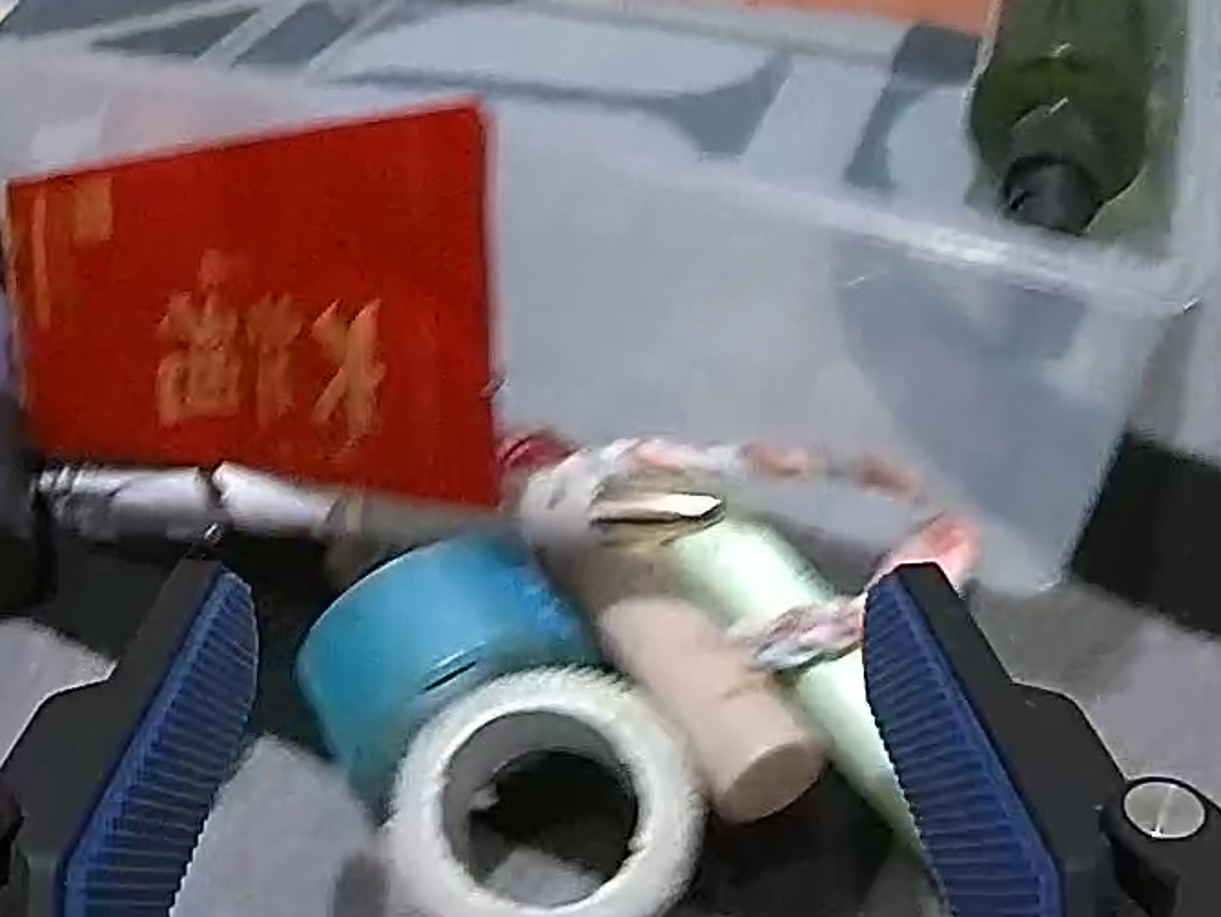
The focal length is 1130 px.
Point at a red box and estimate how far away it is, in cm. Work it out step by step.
Pixel: (261, 303)
Edge pixels: (246, 137), (254, 469)
Size in pixels = √((254 - 246)² + (469 - 137)²) = 332 px
Actual size ≈ 5.3 cm
Distance = focal length × actual size / size in pixels = 1130 × 5.3 / 332 = 18.0 cm
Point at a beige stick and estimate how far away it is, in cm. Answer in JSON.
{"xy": [698, 679], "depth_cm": 14.1}
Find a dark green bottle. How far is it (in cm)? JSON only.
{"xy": [1074, 81], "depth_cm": 21.2}
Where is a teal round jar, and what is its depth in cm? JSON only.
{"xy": [430, 648], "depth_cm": 13.9}
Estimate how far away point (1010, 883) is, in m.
0.072
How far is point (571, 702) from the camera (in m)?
0.135
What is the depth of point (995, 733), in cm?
8.4
